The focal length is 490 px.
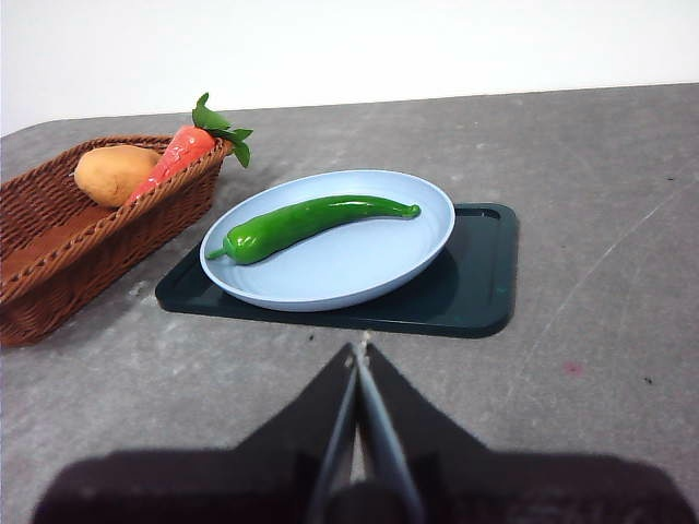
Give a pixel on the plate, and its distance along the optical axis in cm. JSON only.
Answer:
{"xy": [362, 268], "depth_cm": 36.9}

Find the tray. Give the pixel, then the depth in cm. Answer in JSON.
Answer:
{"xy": [482, 283], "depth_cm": 33.9}

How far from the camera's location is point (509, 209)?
1.354 ft

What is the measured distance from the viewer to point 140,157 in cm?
47.7

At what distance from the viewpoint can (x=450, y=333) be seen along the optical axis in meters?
0.307

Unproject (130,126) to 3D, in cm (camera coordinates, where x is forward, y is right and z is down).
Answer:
(80.7, -37.1, -21.9)

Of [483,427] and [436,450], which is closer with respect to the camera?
[436,450]

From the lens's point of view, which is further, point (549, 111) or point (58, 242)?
point (549, 111)

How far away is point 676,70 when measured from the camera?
1.988ft

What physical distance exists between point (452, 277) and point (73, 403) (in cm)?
25.7

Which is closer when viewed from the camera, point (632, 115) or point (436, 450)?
point (436, 450)

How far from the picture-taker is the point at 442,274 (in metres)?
0.355

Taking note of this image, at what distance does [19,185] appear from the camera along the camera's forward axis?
0.470 metres

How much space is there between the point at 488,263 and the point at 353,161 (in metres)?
0.257

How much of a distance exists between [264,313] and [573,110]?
0.460 meters

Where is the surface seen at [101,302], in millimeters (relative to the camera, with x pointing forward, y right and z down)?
(391, -203, 34)

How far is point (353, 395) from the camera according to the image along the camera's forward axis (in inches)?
4.33

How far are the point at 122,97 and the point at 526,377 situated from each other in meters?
0.813

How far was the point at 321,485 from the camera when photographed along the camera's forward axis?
77 mm
